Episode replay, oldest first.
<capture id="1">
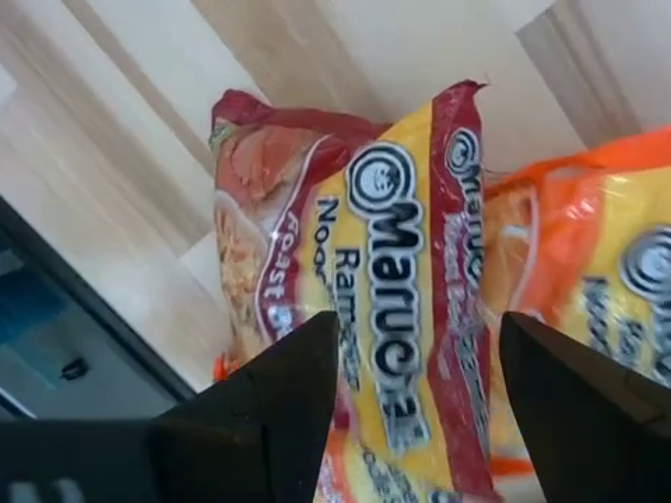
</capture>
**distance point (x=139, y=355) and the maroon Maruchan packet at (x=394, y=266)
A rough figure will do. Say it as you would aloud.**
Seven inches.

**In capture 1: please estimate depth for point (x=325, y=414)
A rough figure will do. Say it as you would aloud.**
Three inches.

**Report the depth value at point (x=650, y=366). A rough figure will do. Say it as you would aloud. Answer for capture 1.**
Five inches.

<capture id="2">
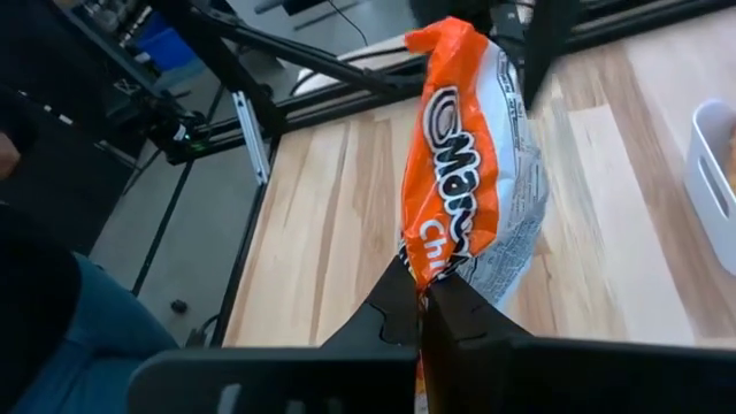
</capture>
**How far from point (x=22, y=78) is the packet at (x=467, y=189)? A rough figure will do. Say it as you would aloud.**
One hundred ten inches.

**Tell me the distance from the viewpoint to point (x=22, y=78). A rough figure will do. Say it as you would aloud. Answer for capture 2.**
Seventy-nine inches.

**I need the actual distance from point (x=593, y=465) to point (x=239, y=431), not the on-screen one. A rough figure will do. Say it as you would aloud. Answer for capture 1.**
Two inches.

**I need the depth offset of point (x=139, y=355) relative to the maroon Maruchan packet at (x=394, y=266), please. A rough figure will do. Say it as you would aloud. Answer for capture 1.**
Five inches.

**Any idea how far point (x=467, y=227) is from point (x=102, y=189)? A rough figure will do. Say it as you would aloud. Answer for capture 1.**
Seven inches.

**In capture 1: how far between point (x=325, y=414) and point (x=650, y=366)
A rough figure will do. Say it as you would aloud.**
Four inches.

